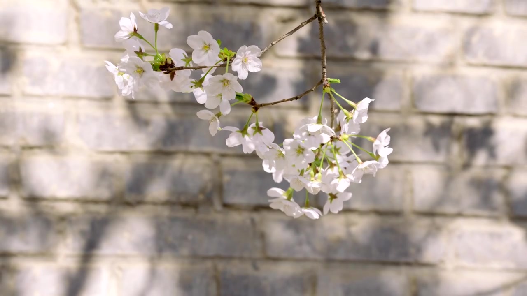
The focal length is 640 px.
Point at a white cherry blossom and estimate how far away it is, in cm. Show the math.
Location: (314, 135)
Opposite edges: (294, 136), (334, 133)
Size in pixels = √((334 - 294)² + (136 - 133)²) = 40 px
Real size ≈ 3.8 cm
Distance = focal length × real size / size in pixels = 640 × 3.8 / 40 = 60.8 cm
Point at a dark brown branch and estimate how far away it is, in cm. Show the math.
Location: (285, 99)
Opposite edges: (252, 107), (321, 83)
Size in pixels = √((321 - 252)² + (107 - 83)²) = 73 px
Real size ≈ 6.9 cm
Distance = focal length × real size / size in pixels = 640 × 6.9 / 73 = 60.5 cm
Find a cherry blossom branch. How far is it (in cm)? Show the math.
Location: (263, 52)
Opposite edges: (167, 72), (316, 17)
Size in pixels = √((316 - 167)² + (72 - 17)²) = 159 px
Real size ≈ 15.1 cm
Distance = focal length × real size / size in pixels = 640 × 15.1 / 159 = 60.8 cm
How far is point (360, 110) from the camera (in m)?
0.629
